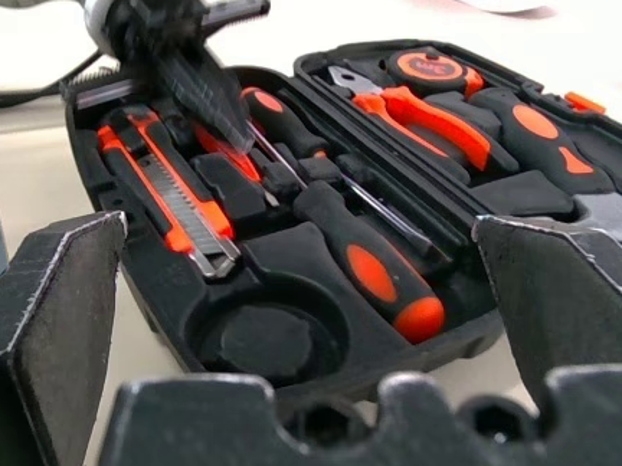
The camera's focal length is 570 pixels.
| range the surface at (367,161) to the surface at (514,28) | 0.398 metres |
| range the surface at (233,206) to the surface at (154,446) | 0.215 metres |
| range the surface at (524,297) to the surface at (328,341) | 0.124 metres |
